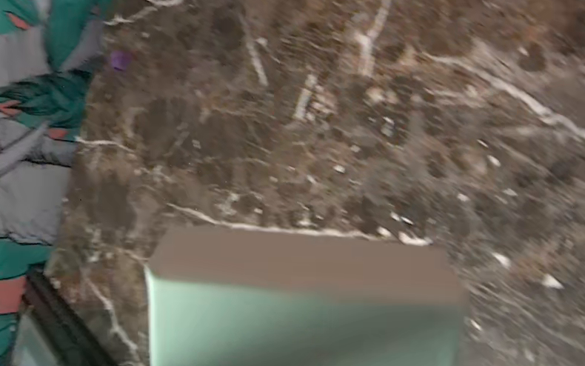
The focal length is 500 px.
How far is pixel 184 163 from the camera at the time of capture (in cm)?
52.8

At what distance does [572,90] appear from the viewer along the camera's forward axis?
11.07 inches

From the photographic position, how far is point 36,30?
0.675 meters

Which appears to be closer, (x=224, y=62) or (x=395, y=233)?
(x=395, y=233)

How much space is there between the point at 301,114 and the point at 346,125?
0.049 m

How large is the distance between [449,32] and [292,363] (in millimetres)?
299

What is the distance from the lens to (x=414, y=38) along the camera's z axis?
0.351 metres

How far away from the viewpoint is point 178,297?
8.2 cm

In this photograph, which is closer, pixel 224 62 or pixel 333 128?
pixel 333 128

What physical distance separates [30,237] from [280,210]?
52.2 centimetres

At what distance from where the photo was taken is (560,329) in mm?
281

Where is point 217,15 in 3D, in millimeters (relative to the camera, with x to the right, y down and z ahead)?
(-80, -167, 513)

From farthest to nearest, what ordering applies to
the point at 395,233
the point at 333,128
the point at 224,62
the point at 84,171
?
the point at 84,171 > the point at 224,62 > the point at 333,128 > the point at 395,233

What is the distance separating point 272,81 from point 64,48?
0.422 metres

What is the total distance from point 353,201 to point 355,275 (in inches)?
11.77

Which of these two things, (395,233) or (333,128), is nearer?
(395,233)

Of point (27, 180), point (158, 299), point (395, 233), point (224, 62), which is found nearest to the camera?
point (158, 299)

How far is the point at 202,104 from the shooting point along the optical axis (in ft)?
1.698

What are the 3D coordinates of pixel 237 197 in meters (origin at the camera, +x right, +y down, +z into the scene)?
(-0.052, 0.010, 0.466)

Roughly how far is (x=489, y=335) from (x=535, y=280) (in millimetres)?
42

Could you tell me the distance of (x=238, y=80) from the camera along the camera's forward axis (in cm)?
48.1

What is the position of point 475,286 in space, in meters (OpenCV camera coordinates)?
(0.110, 0.056, 0.313)

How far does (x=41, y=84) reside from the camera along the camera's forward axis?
2.313ft
